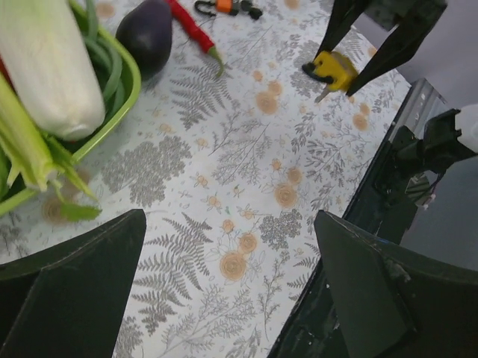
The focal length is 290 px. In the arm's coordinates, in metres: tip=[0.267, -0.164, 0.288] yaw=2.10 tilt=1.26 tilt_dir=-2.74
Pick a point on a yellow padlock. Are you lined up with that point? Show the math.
Yellow padlock: pixel (332, 63)
Going straight down, the gripper lands at: (158, 262)
Error right in the image ≈ 0.142 m
Error up in the image ≈ 0.201 m
Image right, in the arm's axes = (cos(yaw), sin(yaw)) = (cos(2.10), sin(2.10)) = (-0.505, 0.863)
Image up, in the arm's axes = (-sin(yaw), cos(yaw)) = (-0.863, -0.505)
Move = error right × image right + error up × image up = 0.142 × (-0.505, 0.863) + 0.201 × (-0.863, -0.505) = (-0.245, 0.021) m
New position = tip + move = (0.267, -0.164) + (-0.245, 0.021) = (0.022, -0.143) m
Length of the move = √((-0.245)² + 0.021²) = 0.246 m
Lined up (within 0.02 m)? 0.246 ≥ 0.02, so no
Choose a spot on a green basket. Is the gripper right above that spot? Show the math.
Green basket: pixel (19, 194)
Going straight down, the gripper lands at: (158, 262)
Error right in the image ≈ -0.148 m
Error up in the image ≈ 0.050 m
Image right, in the arm's axes = (cos(yaw), sin(yaw)) = (cos(2.10), sin(2.10)) = (-0.505, 0.863)
Image up, in the arm's axes = (-sin(yaw), cos(yaw)) = (-0.863, -0.505)
Move = error right × image right + error up × image up = -0.148 × (-0.505, 0.863) + 0.050 × (-0.863, -0.505) = (0.032, -0.153) m
New position = tip + move = (0.267, -0.164) + (0.032, -0.153) = (0.299, -0.317) m
Length of the move = √(0.032² + (-0.153)²) = 0.156 m
Lined up (within 0.02 m)? 0.156 ≥ 0.02, so no
